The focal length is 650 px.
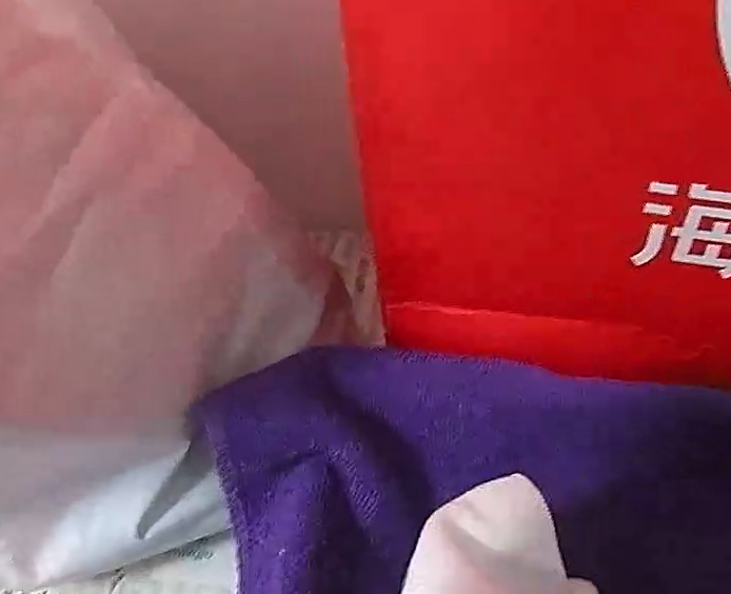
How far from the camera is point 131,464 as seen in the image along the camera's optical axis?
15.3 cm

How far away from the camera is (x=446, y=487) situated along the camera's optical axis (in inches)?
7.14

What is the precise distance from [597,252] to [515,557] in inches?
3.16

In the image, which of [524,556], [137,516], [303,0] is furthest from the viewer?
[303,0]

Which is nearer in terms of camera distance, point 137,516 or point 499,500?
point 499,500

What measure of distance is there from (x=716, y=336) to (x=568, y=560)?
0.08 m

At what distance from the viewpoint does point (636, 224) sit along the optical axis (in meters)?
0.14

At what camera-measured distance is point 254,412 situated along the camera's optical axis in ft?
0.53

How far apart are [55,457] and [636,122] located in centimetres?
14.6

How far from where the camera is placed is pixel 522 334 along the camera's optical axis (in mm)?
178

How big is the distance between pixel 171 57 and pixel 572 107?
0.557 feet

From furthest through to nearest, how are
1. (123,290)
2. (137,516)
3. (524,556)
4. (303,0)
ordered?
1. (303,0)
2. (137,516)
3. (123,290)
4. (524,556)

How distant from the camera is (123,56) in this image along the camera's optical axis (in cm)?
14.1

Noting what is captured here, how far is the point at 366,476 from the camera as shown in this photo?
0.550ft

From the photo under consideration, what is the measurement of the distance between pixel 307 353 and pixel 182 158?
6.3 centimetres

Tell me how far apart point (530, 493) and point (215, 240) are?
0.319 ft

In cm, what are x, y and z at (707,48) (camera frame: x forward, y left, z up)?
(10.9, -6.2, 5.3)

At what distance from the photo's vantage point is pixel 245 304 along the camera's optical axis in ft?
0.56

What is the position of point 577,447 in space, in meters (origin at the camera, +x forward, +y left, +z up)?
(0.175, -0.061, -0.042)

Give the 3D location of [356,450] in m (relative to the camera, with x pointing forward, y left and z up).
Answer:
(0.168, 0.003, -0.040)

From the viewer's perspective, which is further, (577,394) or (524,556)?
(577,394)

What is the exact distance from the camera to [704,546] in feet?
0.53

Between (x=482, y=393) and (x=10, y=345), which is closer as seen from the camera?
(x=10, y=345)
